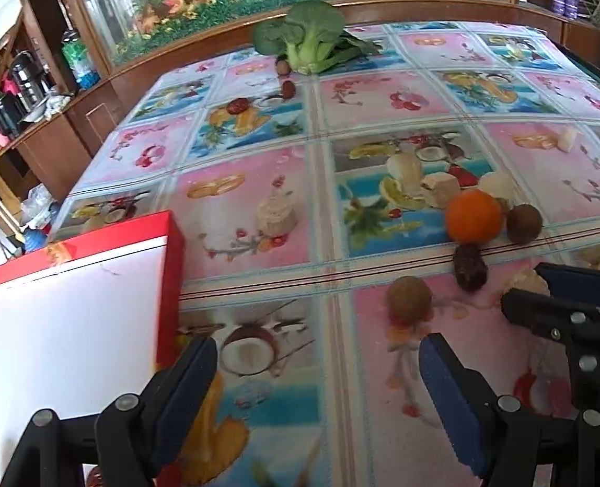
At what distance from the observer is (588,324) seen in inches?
3.11

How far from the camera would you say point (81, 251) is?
0.722ft

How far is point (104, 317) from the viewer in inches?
7.52

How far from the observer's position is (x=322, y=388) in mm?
142

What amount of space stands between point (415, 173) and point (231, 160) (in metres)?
0.16

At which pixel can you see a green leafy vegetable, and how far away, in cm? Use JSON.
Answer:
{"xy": [312, 33], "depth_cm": 35.0}

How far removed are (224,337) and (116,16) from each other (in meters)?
1.49

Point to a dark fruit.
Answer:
[97,483]

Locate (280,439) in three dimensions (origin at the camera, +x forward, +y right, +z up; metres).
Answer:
(0.130, -0.010, -0.091)

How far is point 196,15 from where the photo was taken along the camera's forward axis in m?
1.00

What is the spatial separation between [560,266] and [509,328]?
45 mm

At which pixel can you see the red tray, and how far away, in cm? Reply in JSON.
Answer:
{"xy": [171, 287], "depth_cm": 18.3}

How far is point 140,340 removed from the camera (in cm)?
17.5

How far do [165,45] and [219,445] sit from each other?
139.2cm

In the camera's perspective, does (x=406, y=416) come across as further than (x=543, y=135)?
No

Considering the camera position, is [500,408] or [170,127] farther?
[170,127]

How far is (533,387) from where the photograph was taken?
113 mm

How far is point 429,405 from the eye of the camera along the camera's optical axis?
0.12 meters

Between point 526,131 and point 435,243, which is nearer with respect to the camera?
point 435,243

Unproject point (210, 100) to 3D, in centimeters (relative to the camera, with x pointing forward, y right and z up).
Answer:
(40.8, -12.7, 20.1)
